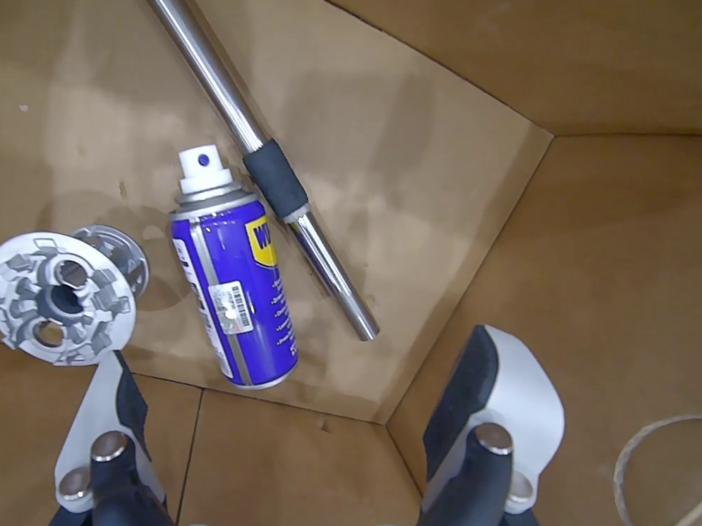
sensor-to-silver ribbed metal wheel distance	137 mm
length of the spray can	122 mm
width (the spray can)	43 mm
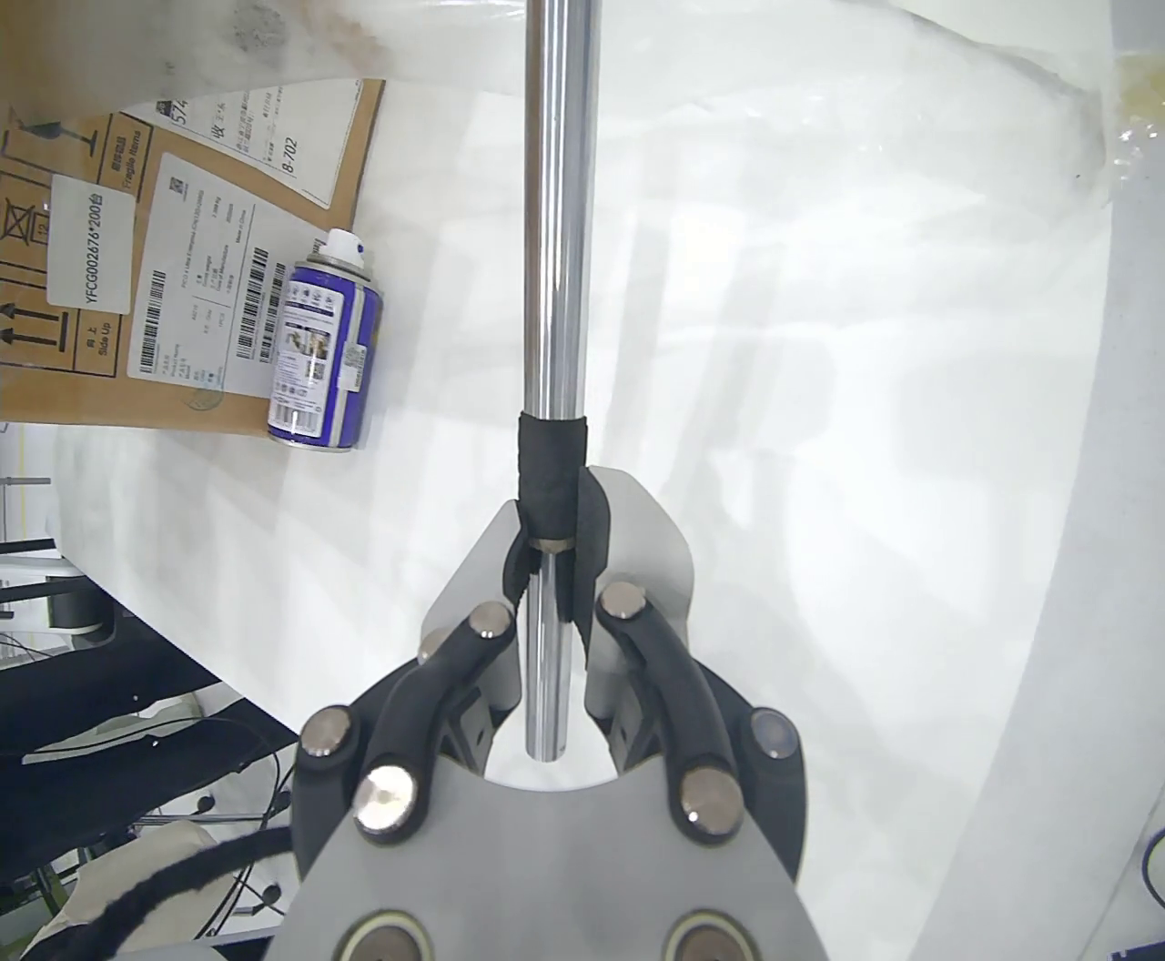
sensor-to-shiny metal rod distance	88 mm
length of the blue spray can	125 mm
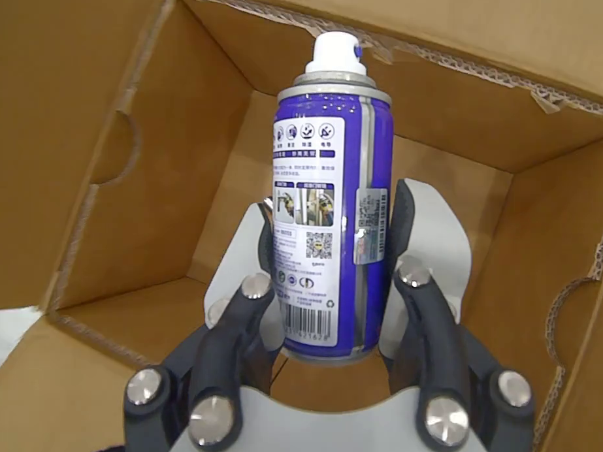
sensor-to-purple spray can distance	97 mm
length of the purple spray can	110 mm
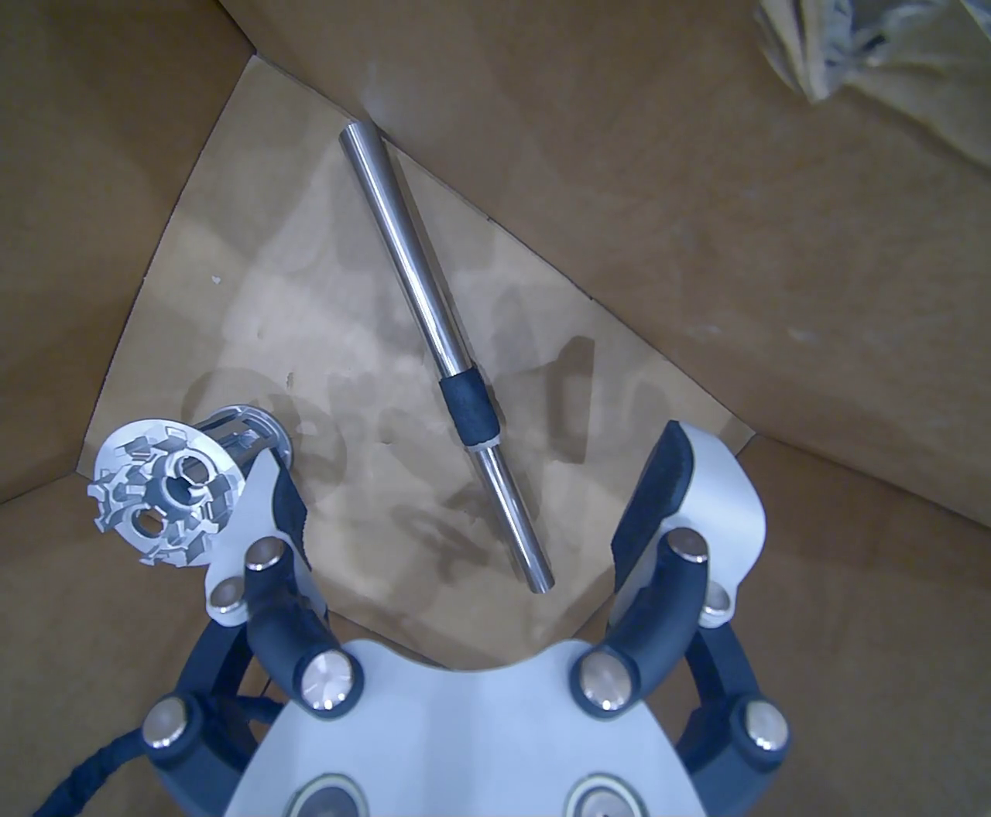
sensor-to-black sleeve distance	165 mm
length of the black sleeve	35 mm
